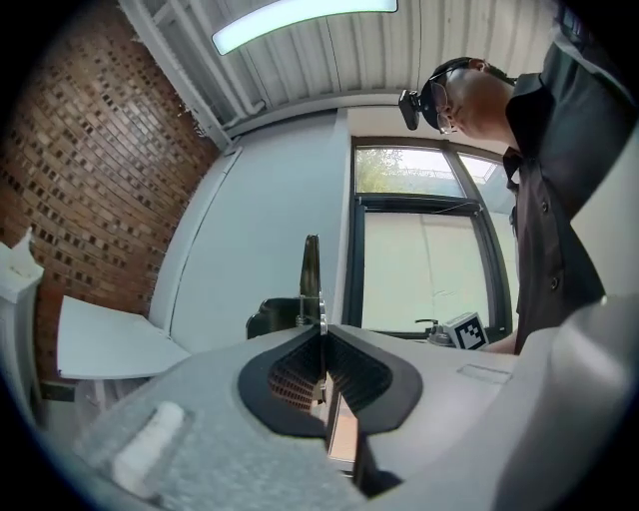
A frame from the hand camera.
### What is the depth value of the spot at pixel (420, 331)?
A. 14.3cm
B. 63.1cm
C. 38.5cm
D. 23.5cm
B

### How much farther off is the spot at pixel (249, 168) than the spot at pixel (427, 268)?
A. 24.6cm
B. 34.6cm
A

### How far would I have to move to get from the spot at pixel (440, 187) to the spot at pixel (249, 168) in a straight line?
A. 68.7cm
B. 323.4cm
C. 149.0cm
C

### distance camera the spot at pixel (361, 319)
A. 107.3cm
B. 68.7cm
B

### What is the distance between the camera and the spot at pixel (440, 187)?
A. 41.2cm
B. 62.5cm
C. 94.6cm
C

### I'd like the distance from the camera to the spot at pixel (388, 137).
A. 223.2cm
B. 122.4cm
B

